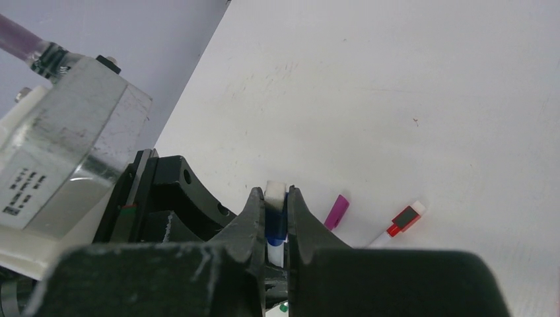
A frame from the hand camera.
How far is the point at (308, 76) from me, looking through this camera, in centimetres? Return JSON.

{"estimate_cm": 42.0}

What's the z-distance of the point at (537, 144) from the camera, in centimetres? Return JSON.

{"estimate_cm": 24.2}

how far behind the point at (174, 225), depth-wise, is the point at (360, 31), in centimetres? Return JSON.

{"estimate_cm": 28.4}

